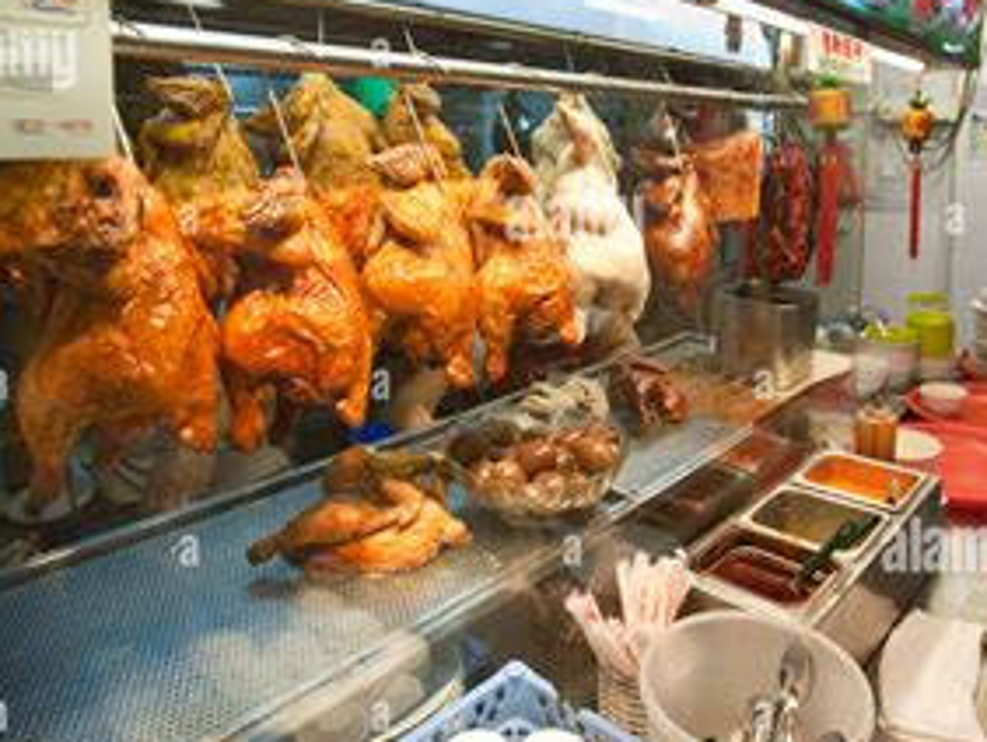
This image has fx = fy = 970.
Of the two, the metal spoon at x=789, y=701 and the hanging roasted meat at x=99, y=313, the one nearest the camera is the hanging roasted meat.
Along the camera's viewing axis, pixel x=348, y=131 is 1.202 metres out.
The camera is separated from the white bucket by 1.078 metres.
The estimated distance from the hanging roasted meat at x=99, y=313 to the white bucket at x=736, y=673 is 0.764 metres.
From the viewpoint of this photo, pixel x=547, y=586 is 1.107 metres away.
The distance from the camera to pixel x=407, y=663 comes out to 0.938 metres.
The estimated depth of pixel x=806, y=701 from the camera is 1.030 metres.
